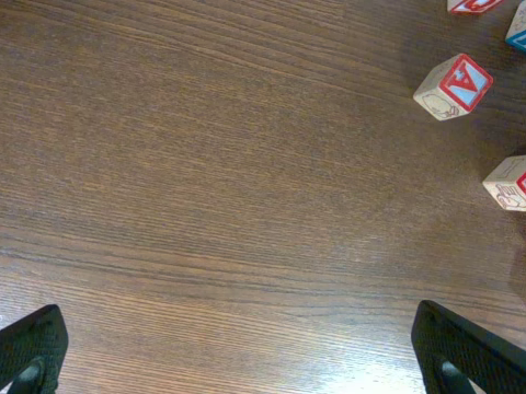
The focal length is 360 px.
- The red-lettered cube seen at [524, 184] sideways from the fingers: how far?
A: right: 0.195 m
B: left: 0.195 m
- A: right: 0.195 m
- if the hand moves 0.4 m straight ahead, does it still fall short of the red-lettered cube seen at [524, 184]
A: Yes
B: No
- B: No
